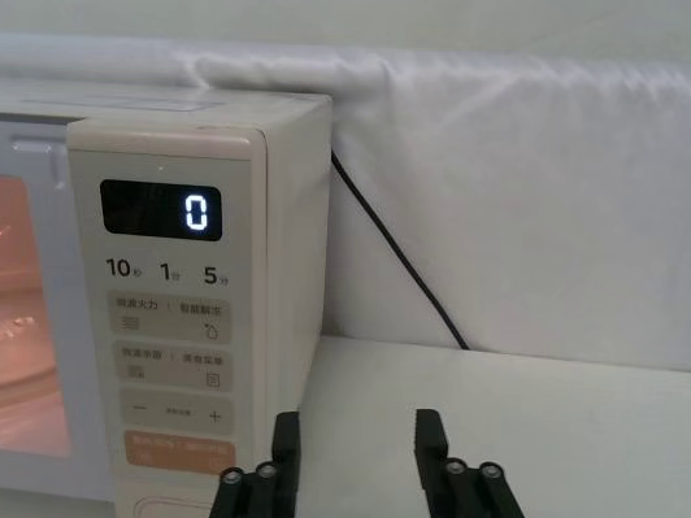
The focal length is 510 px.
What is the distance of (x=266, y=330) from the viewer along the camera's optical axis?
244mm

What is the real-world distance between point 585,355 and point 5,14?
0.748m

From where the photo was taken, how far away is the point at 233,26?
1.836 ft

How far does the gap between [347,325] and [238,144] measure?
0.380 m

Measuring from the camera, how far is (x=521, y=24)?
0.539 m

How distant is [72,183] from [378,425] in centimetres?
31.3

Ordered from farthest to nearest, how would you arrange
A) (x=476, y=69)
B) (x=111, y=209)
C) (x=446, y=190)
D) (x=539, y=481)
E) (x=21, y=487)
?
1. (x=446, y=190)
2. (x=476, y=69)
3. (x=539, y=481)
4. (x=21, y=487)
5. (x=111, y=209)

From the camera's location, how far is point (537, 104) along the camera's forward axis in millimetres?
452

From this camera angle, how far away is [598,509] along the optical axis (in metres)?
0.365

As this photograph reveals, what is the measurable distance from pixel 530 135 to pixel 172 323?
1.196 feet

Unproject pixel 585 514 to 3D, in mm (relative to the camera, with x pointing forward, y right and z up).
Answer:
(359, 168, -179)

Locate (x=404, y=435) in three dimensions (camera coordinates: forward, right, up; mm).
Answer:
(421, 48, -145)

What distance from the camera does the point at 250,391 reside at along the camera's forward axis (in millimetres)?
242

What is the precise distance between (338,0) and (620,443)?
0.506m

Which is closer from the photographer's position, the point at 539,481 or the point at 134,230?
the point at 134,230

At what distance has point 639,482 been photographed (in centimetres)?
39.3

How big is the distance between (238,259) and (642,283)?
1.468 feet

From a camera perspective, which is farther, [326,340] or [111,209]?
[326,340]

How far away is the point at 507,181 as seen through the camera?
0.480m

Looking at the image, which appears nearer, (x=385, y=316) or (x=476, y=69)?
(x=476, y=69)

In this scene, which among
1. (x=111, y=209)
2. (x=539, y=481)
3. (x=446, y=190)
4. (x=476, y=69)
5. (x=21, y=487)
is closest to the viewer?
(x=111, y=209)

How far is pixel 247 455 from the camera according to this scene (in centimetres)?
25.6

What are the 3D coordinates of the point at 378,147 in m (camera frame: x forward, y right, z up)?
(0.476, 0.030, 0.104)
